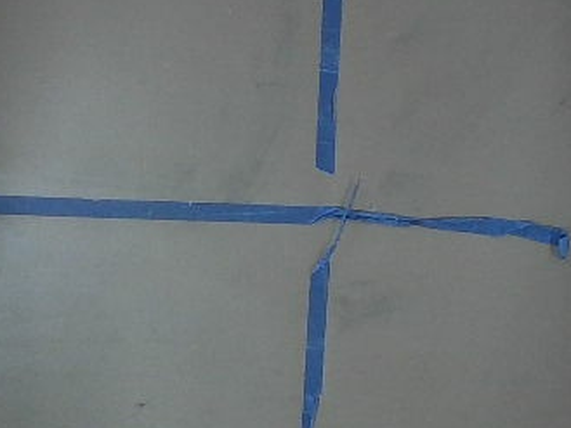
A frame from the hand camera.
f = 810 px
How far is the point at 485,73 from where the picture was taken, in millimetres? No need to be exact. Answer: 417 mm.
What is the Euclidean distance between the point at 464,224 and the point at 148,267, in millimetres? No need to be exact. Answer: 172 mm.
Depth to the point at 464,224, please. Answer in millimetres. No need to be exact. Answer: 437 mm.
Where along the depth axis is the point at 148,267, counting from the camera, in millimetres? No need to be exact. Answer: 443 mm.
Measure how far the point at 438,241 and the point at 224,395 are from each other. Answer in millimetres. No need to be exact. Answer: 147 mm.
Determine the distance from the point at 309,291 to the point at 99,376. Answer in millimetres. No need to be exact. Answer: 124 mm.
